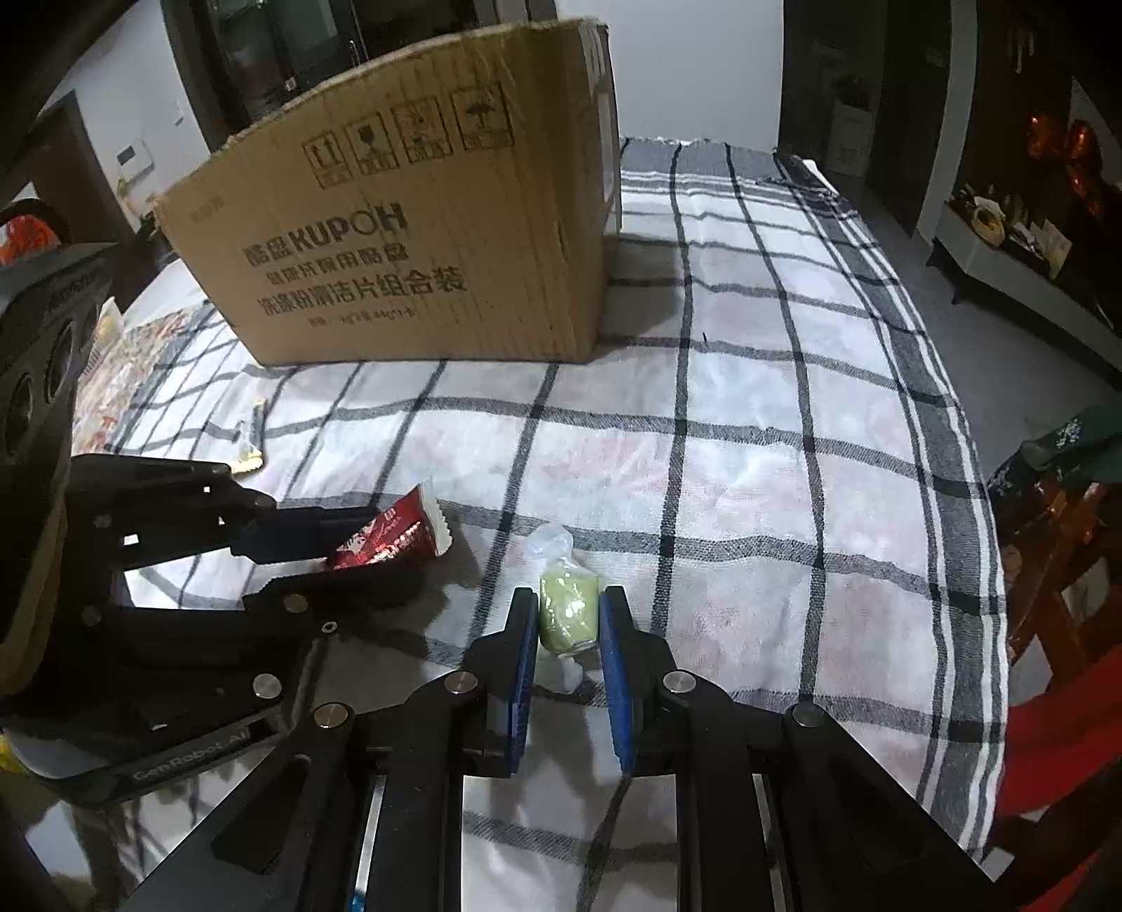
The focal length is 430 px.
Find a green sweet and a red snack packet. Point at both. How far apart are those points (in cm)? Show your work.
Green sweet: pixel (566, 615), depth ≈ 12.3 cm
Red snack packet: pixel (414, 527), depth ≈ 13.4 cm
Difference in the image plane ≈ 5.5 cm
Depth difference = 13.4 − 12.3 = 1.1 cm
Total distance = √(difference in the image plane² + depth difference²) = √(5.5² + 1.1²) = 5.6 cm
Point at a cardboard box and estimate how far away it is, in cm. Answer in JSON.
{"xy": [430, 204], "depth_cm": 12.7}
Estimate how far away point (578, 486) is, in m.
0.165
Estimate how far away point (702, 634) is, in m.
0.130
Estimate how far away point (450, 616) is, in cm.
14.5
